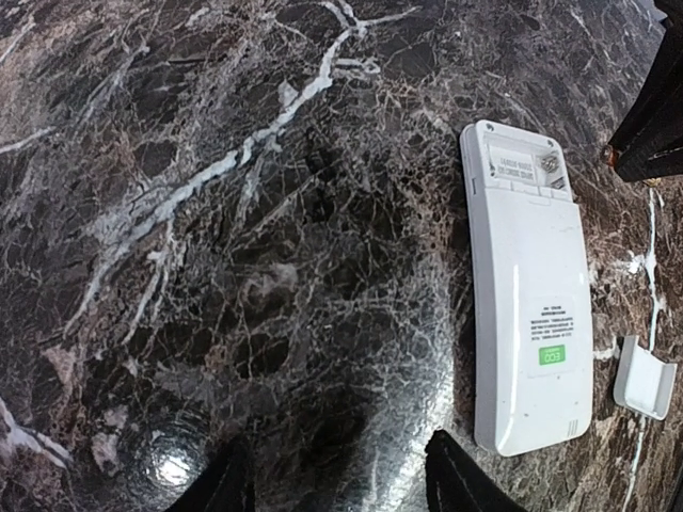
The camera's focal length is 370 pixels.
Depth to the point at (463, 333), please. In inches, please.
~5.3 in
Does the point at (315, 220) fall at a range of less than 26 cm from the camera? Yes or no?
Yes
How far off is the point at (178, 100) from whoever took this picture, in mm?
~133 mm
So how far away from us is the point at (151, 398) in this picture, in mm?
~109 mm
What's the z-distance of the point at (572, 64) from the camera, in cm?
~19.0 cm
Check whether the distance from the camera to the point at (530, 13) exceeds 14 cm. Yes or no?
Yes
